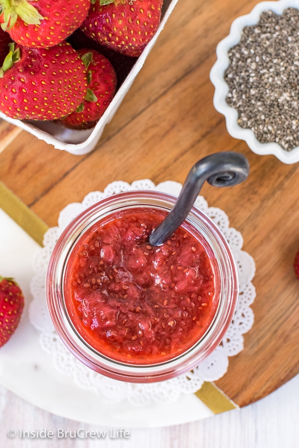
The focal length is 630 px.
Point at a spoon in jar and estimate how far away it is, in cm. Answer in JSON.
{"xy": [193, 184], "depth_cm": 22.7}
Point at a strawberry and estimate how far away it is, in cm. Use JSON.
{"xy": [94, 90], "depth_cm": 29.2}
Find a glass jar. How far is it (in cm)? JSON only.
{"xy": [62, 287], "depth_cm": 29.6}
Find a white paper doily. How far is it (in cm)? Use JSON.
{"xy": [154, 388], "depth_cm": 31.7}
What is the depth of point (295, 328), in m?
0.32
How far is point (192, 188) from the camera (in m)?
0.23
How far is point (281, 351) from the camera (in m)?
0.32
